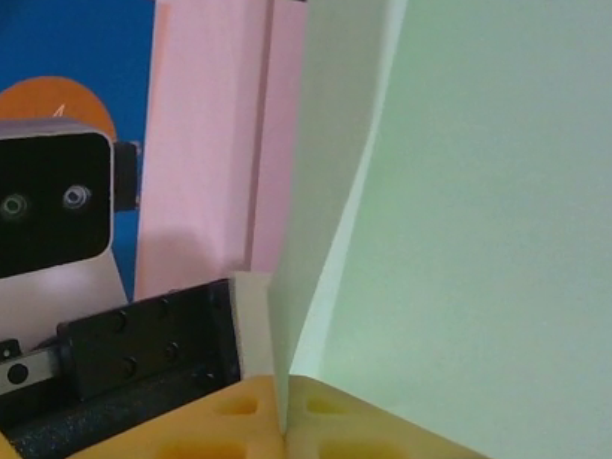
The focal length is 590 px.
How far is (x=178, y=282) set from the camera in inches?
29.13

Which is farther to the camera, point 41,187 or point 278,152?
point 278,152

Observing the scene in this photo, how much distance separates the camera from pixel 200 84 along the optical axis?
28.18 inches

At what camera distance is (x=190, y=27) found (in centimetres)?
70.1

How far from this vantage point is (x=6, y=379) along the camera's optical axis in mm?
168

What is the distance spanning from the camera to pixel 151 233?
0.72m

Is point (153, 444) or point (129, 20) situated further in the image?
point (129, 20)

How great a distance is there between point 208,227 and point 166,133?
5.10 inches

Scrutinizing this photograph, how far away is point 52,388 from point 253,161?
0.56 metres

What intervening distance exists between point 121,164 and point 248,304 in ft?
0.20

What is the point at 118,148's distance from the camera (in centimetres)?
18.0

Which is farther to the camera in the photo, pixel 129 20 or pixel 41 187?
pixel 129 20

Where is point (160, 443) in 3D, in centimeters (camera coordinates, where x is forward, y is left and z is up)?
(7.1, 1.8, -2.6)

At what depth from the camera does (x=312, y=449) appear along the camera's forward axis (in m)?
0.07

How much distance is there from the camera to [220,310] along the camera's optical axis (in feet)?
0.66

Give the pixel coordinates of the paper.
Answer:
(547, 210)

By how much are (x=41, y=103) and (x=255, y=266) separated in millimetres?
311

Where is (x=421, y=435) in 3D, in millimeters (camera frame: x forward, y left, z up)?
(74, -14, -25)
